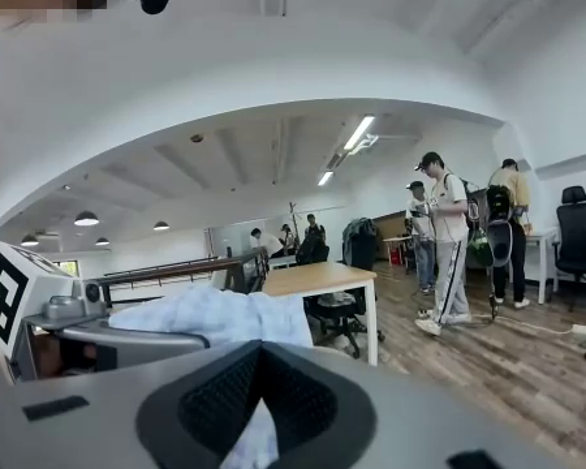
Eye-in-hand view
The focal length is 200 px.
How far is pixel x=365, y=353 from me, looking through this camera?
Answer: Maybe 145.5 cm.
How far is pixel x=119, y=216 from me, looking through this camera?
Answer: Maybe 476.8 cm.
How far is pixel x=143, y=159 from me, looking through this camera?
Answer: Maybe 331.2 cm.
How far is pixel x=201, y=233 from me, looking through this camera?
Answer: Maybe 506.3 cm.
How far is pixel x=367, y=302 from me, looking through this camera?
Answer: Maybe 124.7 cm.
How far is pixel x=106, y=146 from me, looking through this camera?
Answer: Maybe 117.6 cm.
